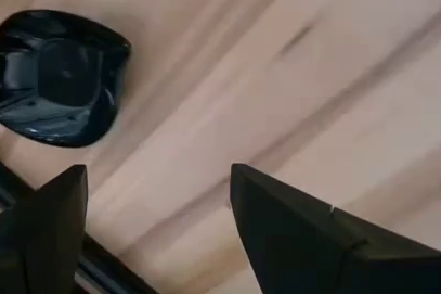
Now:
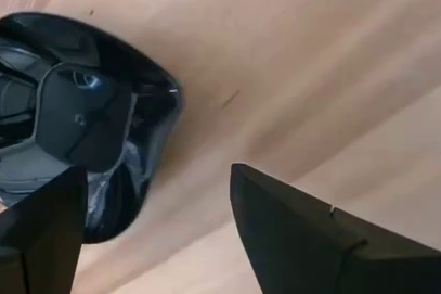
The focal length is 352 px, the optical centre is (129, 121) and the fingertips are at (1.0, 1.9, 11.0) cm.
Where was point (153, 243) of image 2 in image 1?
[125, 141]
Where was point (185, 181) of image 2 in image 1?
[139, 99]
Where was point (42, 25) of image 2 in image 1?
[43, 18]
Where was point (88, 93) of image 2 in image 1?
[71, 57]
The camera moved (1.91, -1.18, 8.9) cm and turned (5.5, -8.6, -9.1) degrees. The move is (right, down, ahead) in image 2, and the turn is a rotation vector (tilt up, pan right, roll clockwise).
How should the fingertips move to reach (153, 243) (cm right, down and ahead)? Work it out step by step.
Same point in image 1: (125, 141)
Lens distortion: small
With the camera's turn undone = (125, 141) rotated by (-5.5, 8.6, 9.1) degrees = (172, 179)
Shift in y = 179 - 243 = -64 px
Pixels from centre = 179 - 121 = 58 px
Depth = (focal length * move down - pixels from centre * move ahead) / shift = (352 * (-1.18) - 58 * 8.9) / (-64) = (-415.36 - 516.2) / (-64) = -931.56 / (-64) = 14.6 cm
Right of the camera = (x - centre x) * depth / focal length = (153 - 129) * 14.6 / 352 = 1.0 cm
Down from the camera = (y - centre y) * depth / focal length = (243 - 121) * 14.6 / 352 = 5.1 cm
From the fingertips = (right, down, depth) - fingertips = (1.0, 5.1, 14.6) - (1.0, 1.9, 11.0) = (0.0, 3.2, 3.6) cm
Is that point where the fingertips would close? no
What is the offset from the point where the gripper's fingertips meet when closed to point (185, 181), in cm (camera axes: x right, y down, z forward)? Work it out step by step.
Same point in image 1: (139, 99)
Lens distortion: small
With the camera's turn undone = (139, 99) rotated by (-5.5, 8.6, 9.1) degrees = (193, 139)
Shift in y = 139 - 181 = -42 px
Pixels from centre = 139 - 121 = 18 px
Depth = (focal length * move down - pixels from centre * move ahead) / shift = (352 * (-1.18) - 18 * 8.9) / (-42) = (-415.36 - 160.2) / (-42) = -575.56 / (-42) = 13.7 cm
Right of the camera = (x - centre x) * depth / focal length = (185 - 129) * 13.7 / 352 = 2.2 cm
Down from the camera = (y - centre y) * depth / focal length = (181 - 121) * 13.7 / 352 = 2.3 cm
From the fingertips = (right, down, depth) - fingertips = (2.2, 2.3, 13.7) - (1.0, 1.9, 11.0) = (1.2, 0.4, 2.7) cm
Is that point where the fingertips would close? no
